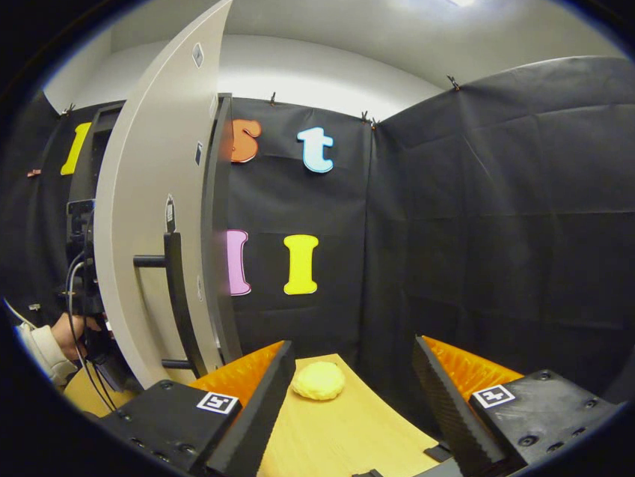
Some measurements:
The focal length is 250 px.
### Tell me how far it is between point (447, 402) and point (553, 213). I need it in centimetres.
64.2

### Can you estimate how far point (240, 137) is from point (255, 365)? I need it in centimetres.
109.5

### Quick one: point (255, 365) nearer the lens than point (342, 53)?
yes

### Distance of point (553, 213) from the lens? I need it in centimetres.
38.2

